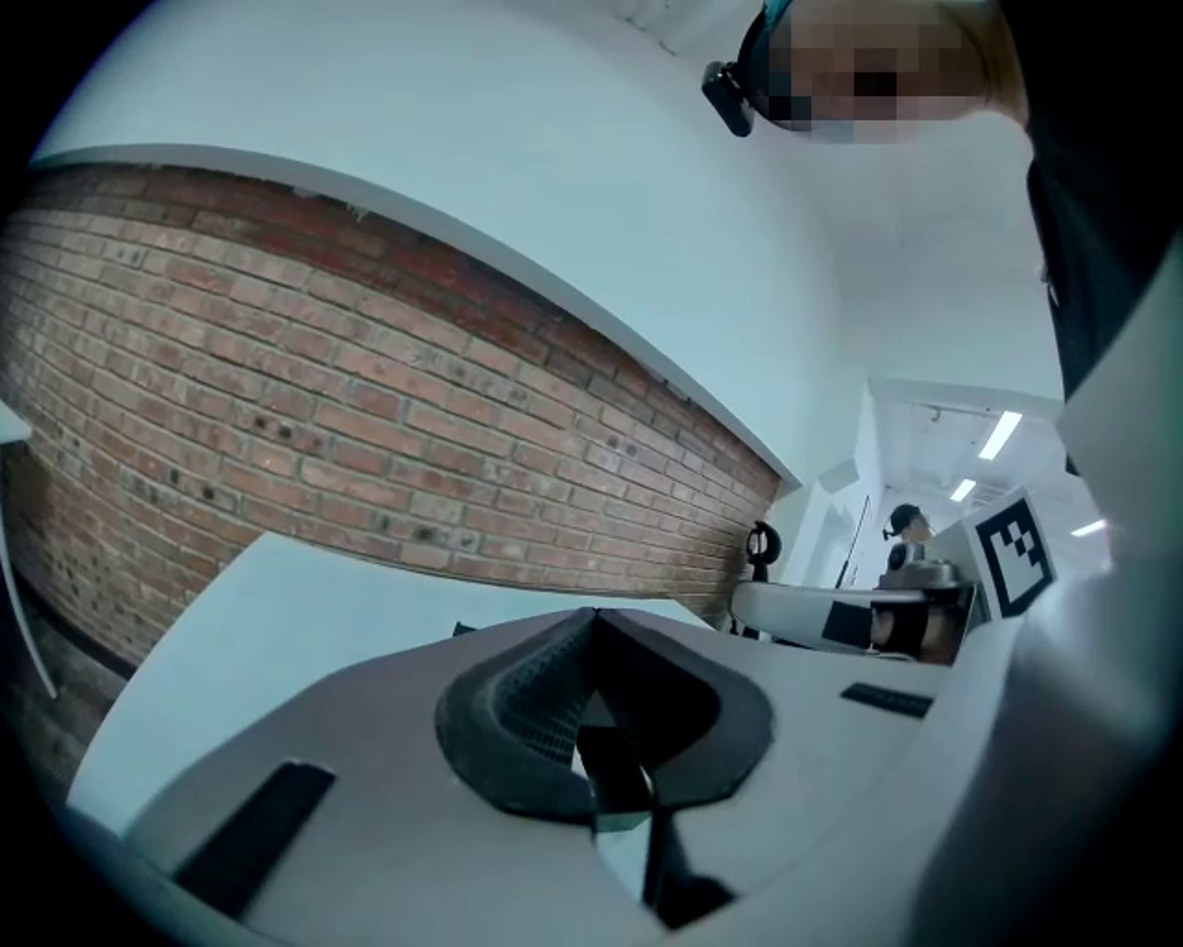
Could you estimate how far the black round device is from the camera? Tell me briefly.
The black round device sits about 1.068 m away.

